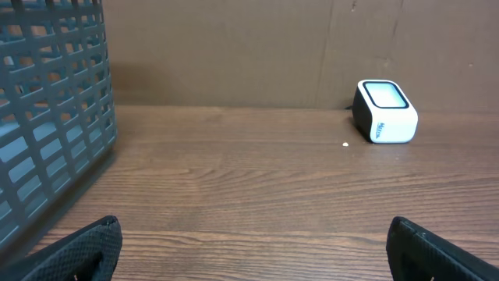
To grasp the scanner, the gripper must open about 118 mm.
